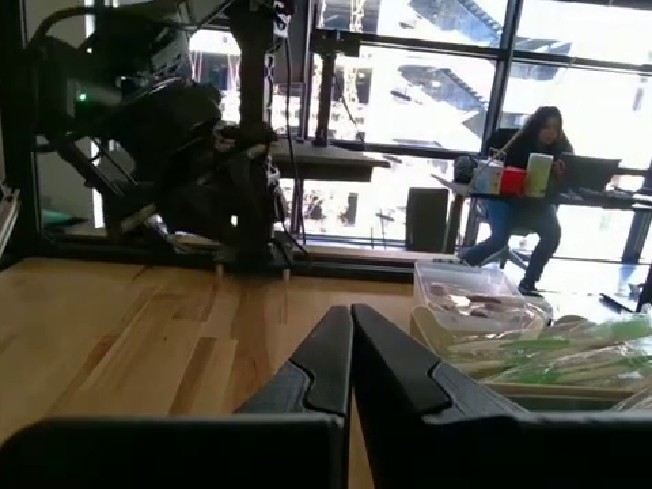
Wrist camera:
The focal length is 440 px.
Operator: I want to know how far pixel (x=497, y=44) is from the camera. Roughly is fine.
Robot: Approximately 3.4 meters.
Operator: what's the real distance pixel (x=567, y=372) to pixel (x=497, y=44)
Roughly is fine.
Robot: Approximately 3.6 meters.
Operator: pixel (x=588, y=60) further than 2 meters from cam
Robot: Yes
Operator: Can you tell how far pixel (x=567, y=372) is from the camera? Roughly is fine.
Robot: Around 0.4 meters.
Operator: Estimate the distance between the camera and pixel (x=481, y=65). Roughly is fine.
Robot: It's roughly 3.4 meters from the lens.
Operator: closer to camera: pixel (x=285, y=386) or pixel (x=486, y=79)?
Robot: Pixel (x=285, y=386), by the look of it.
Operator: In this picture, how far from the camera is pixel (x=438, y=42)? Roughly is fine.
Robot: 3.4 meters.
Operator: Could you work out the distance between pixel (x=588, y=60) and pixel (x=285, y=386)? Roughly is fine.
Robot: approx 4.2 meters
